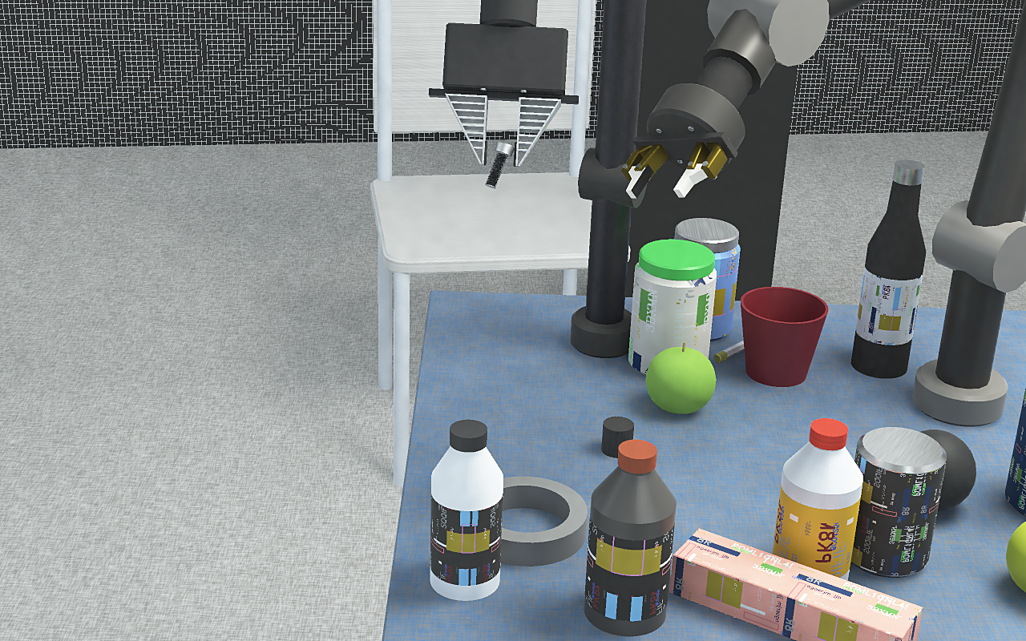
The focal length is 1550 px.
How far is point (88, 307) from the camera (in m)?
3.514
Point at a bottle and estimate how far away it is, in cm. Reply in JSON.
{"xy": [630, 545], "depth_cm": 119.5}
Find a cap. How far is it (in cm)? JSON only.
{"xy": [616, 434], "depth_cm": 147.2}
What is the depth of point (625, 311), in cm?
170.0
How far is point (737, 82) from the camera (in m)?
1.263
